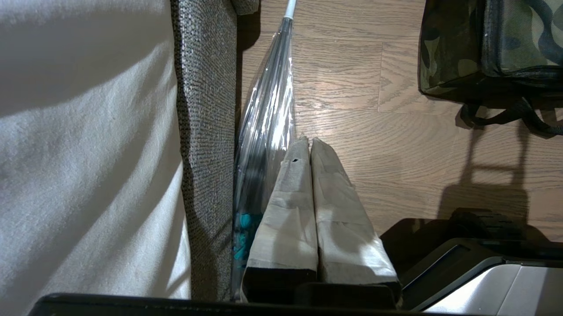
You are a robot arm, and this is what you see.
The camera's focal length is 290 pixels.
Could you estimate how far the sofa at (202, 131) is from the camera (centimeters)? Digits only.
28
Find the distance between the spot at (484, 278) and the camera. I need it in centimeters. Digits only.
31
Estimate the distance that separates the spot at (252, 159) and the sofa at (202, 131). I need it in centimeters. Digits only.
23
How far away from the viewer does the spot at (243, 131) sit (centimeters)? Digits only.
52
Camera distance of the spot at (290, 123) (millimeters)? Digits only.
528
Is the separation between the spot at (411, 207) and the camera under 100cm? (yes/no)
yes
